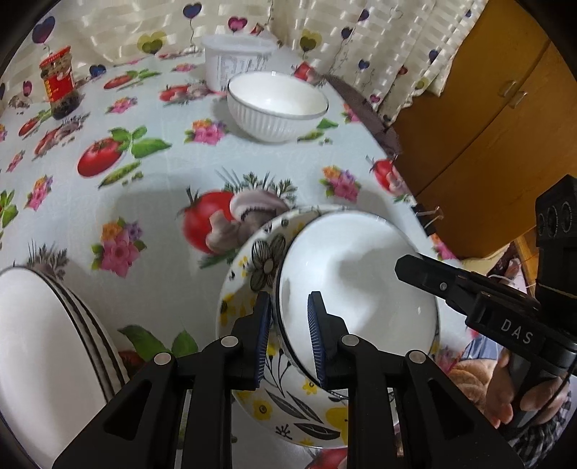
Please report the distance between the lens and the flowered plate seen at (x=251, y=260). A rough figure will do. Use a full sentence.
The depth of the flowered plate seen at (x=251, y=260) is 0.14 m.
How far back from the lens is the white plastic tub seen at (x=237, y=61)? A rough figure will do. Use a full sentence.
Along the camera's viewing axis, the white plastic tub seen at (x=237, y=61) is 0.23 m out.
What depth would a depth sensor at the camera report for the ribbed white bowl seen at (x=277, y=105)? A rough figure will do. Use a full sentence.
The ribbed white bowl seen at (x=277, y=105) has a depth from the camera of 0.26 m.
